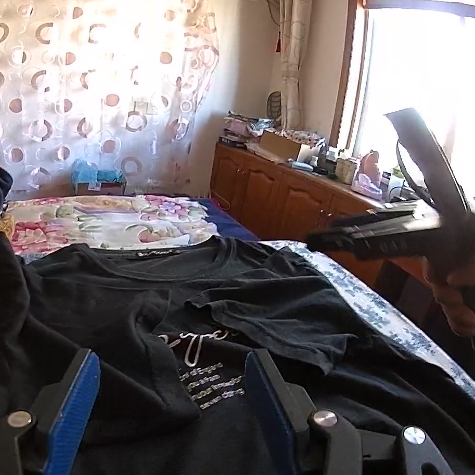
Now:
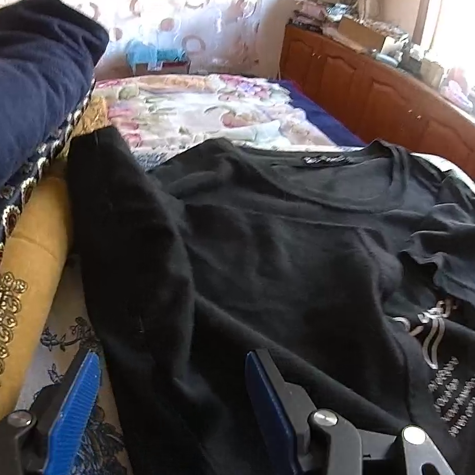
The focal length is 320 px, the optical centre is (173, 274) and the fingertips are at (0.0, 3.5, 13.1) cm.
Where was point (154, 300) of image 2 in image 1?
[6, 312]
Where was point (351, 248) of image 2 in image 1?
[134, 299]
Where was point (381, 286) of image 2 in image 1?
[138, 317]
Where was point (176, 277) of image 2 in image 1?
[19, 304]
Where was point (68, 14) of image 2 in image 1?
out of view
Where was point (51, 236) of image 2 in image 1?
out of view
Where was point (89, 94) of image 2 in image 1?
[1, 213]
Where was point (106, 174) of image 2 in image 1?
out of view
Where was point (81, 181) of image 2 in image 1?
out of view
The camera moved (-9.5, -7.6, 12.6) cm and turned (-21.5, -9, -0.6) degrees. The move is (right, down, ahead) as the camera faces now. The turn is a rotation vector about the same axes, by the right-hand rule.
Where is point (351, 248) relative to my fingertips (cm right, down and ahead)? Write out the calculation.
In image 1: (134, 299)
Lens distortion: too large to triangulate
Depth by eye ≈ 17.2 cm
Right of the camera ≈ 10.8 cm
Down from the camera ≈ -1.6 cm
Offset = (right, down, depth) − fingertips = (10.8, -1.6, 17.2) − (0.0, 3.5, 13.1) = (10.8, -5.1, 4.1) cm
Between the fingers? no
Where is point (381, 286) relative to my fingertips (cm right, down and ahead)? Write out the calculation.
In image 1: (138, 317)
Lens distortion: too large to triangulate
Depth by eye ≈ 14.6 cm
Right of the camera ≈ 11.1 cm
Down from the camera ≈ 0.6 cm
Offset = (right, down, depth) − fingertips = (11.1, 0.6, 14.6) − (0.0, 3.5, 13.1) = (11.1, -2.9, 1.5) cm
Between the fingers? no
